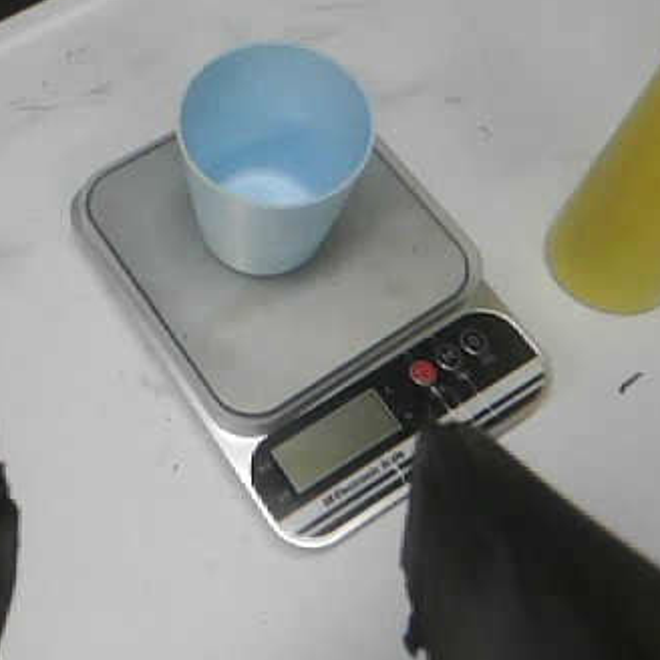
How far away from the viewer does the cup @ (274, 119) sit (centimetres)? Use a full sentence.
Measured from the camera, the cup @ (274, 119) is 40.8 centimetres away.

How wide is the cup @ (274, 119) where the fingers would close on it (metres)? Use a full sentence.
The breadth of the cup @ (274, 119) is about 0.071 metres.

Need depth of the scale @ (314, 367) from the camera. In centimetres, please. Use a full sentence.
The z-distance from the camera to the scale @ (314, 367) is 41.8 centimetres.

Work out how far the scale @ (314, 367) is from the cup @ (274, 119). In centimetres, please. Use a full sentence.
The actual distance between the scale @ (314, 367) and the cup @ (274, 119) is close to 10.5 centimetres.

